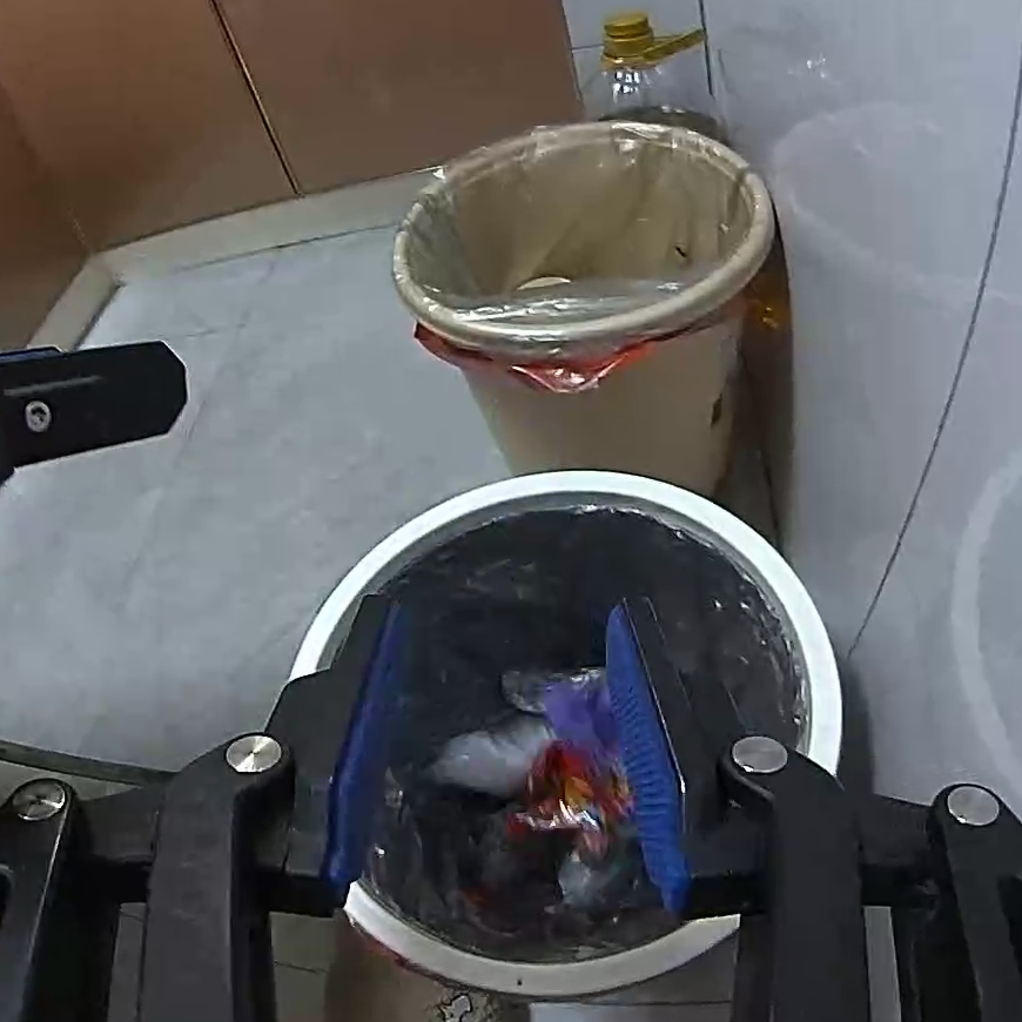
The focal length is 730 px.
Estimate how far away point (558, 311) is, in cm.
42.6
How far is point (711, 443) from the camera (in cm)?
55.7
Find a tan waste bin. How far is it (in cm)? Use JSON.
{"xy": [543, 221], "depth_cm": 61.9}
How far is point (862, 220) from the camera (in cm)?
27.1
